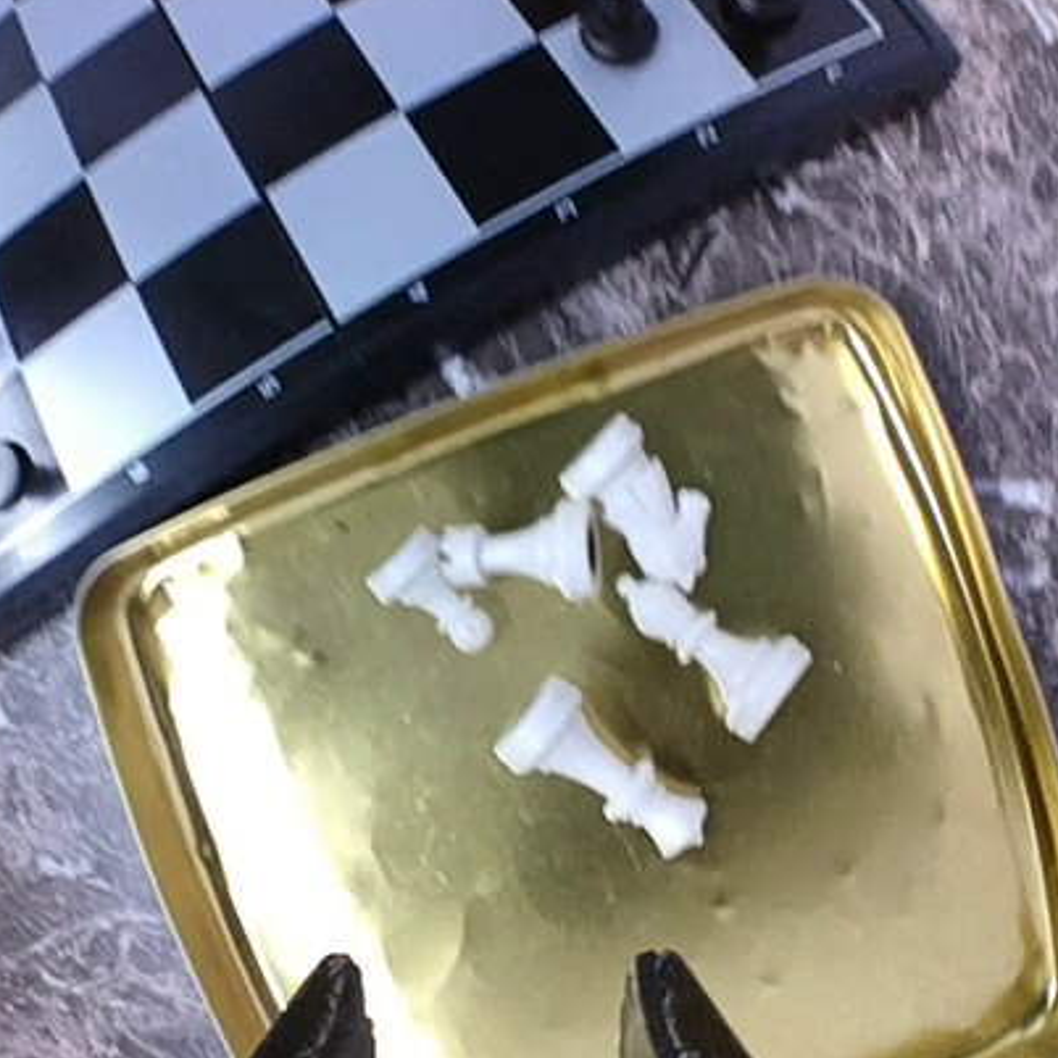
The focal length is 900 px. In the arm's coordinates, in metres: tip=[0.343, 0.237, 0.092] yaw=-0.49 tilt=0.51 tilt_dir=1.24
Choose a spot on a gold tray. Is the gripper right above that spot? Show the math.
Gold tray: pixel (877, 959)
Where the gripper would land: (534, 825)
Offset right in the image ≈ 0.072 m
Offset up in the image ≈ -0.031 m
Image right, in the arm's axes = (cos(yaw), sin(yaw)) = (cos(-0.49), sin(-0.49)) = (0.882, -0.471)
Image up, in the arm's axes = (-sin(yaw), cos(yaw)) = (0.471, 0.882)
Move = offset right × image right + offset up × image up = 0.072 × (0.882, -0.471) + (-0.031) × (0.471, 0.882) = (0.049, -0.061) m
New position = tip + move = (0.343, 0.237) + (0.049, -0.061) = (0.392, 0.176) m
Length of the move = √(0.049² + (-0.061)²) = 0.078 m
Lined up (within 0.02 m)? 0.078 ≥ 0.02, so no
